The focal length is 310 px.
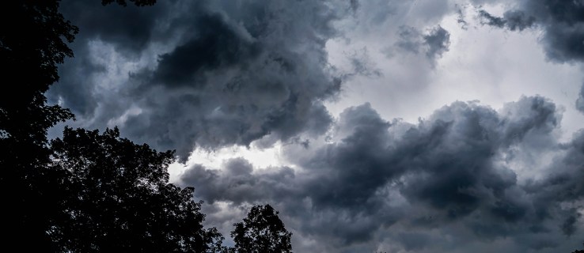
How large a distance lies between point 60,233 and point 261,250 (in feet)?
75.7

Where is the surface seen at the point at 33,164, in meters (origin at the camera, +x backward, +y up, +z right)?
(-10.12, -1.21, -8.33)

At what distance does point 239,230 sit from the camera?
38469 mm

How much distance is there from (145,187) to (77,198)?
198 inches

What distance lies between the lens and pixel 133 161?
2605 centimetres

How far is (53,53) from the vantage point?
10.0 m

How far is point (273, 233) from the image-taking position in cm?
3834

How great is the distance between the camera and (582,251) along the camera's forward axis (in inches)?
2071

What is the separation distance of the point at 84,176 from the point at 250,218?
19540mm

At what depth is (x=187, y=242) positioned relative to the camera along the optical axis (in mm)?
28266

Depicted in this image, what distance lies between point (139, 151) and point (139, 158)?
1.97ft

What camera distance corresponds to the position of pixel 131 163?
25.9 meters

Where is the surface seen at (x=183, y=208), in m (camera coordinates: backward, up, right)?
(-28.62, -7.46, -9.84)

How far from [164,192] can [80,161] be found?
689 centimetres

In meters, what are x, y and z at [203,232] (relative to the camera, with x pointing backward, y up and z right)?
(-29.95, -10.07, -8.41)

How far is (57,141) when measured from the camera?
78.4 feet

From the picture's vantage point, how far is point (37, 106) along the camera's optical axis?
963cm
